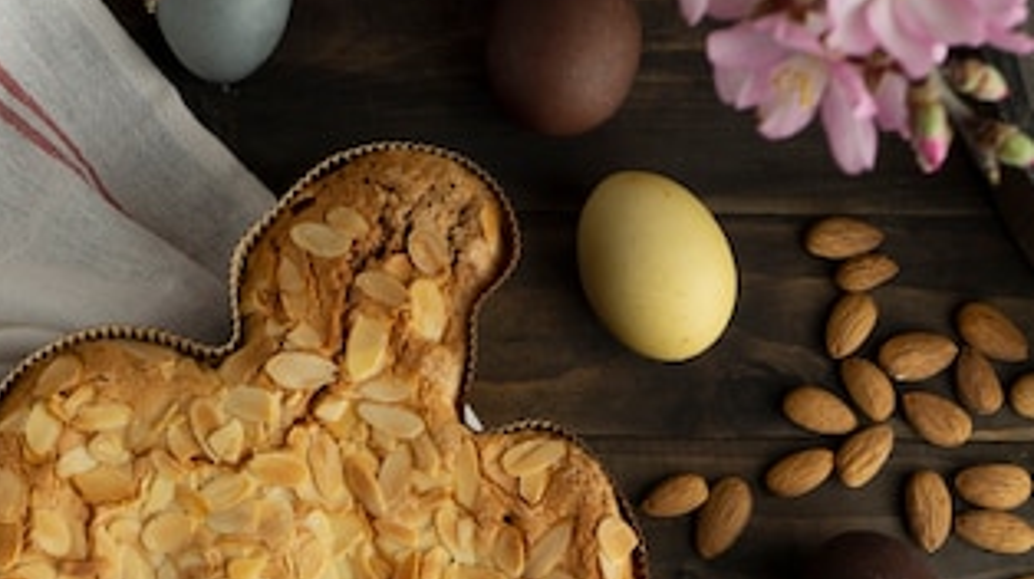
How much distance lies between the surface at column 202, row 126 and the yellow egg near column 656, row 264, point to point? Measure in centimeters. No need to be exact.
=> 15 cm
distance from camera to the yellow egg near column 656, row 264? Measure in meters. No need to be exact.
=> 0.93 m
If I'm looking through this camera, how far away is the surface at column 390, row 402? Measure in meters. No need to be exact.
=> 0.88 m
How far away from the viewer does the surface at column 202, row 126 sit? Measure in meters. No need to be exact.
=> 0.96 m
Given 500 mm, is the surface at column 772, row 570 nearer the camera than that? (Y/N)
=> N
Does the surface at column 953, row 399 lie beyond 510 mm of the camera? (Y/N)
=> Y
